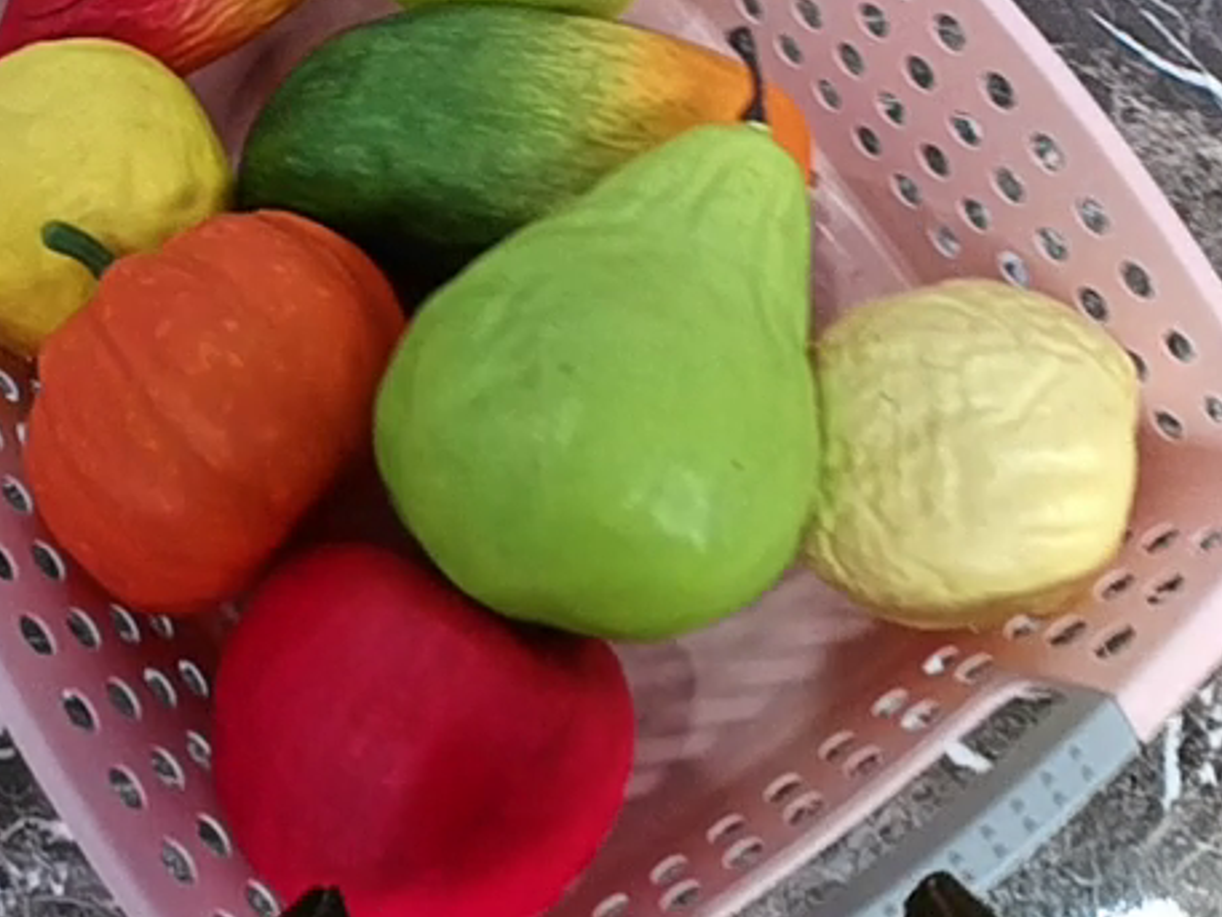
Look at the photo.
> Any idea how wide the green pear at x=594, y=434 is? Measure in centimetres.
6.7 centimetres.
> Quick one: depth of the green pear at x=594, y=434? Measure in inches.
5.0 inches.
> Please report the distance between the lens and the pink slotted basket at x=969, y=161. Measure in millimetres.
173 millimetres.
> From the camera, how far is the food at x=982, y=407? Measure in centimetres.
14.5 centimetres.
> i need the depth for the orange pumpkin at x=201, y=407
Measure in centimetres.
12.9 centimetres.
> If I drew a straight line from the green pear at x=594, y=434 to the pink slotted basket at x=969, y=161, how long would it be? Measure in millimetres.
106 millimetres.
